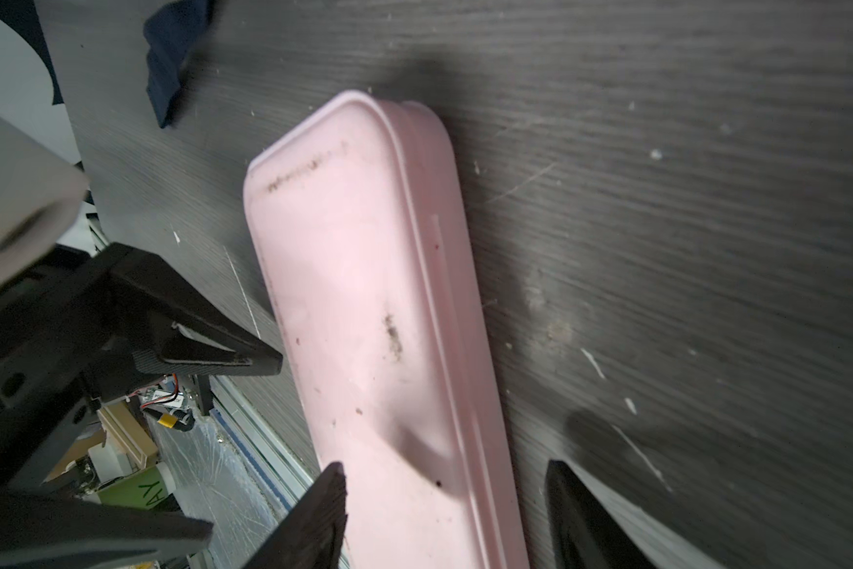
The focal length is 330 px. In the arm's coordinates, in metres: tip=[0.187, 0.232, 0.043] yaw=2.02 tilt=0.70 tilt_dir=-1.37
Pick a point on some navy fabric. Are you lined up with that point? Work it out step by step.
Navy fabric: at (177, 24)
Spot straight below the gripper: (447, 476)
Gap right in the picture: about -0.196 m
Gap up in the picture: about 0.151 m
Picture right, in the arm's axes = (cos(yaw), sin(yaw)) = (cos(2.02), sin(2.02)) = (-0.434, 0.901)
Picture up, in the arm's axes = (-sin(yaw), cos(yaw)) = (-0.901, -0.434)
Move = gap right * picture right + gap up * picture up = -0.196 * (-0.434, 0.901) + 0.151 * (-0.901, -0.434) = (-0.051, -0.242) m
Target = tip + move = (0.187, 0.232) + (-0.051, -0.242) = (0.136, -0.010) m
Length of the move = sqrt((-0.051)^2 + (-0.242)^2) = 0.247 m
Lined up (within 0.02 m)? 0.247 >= 0.02, so no
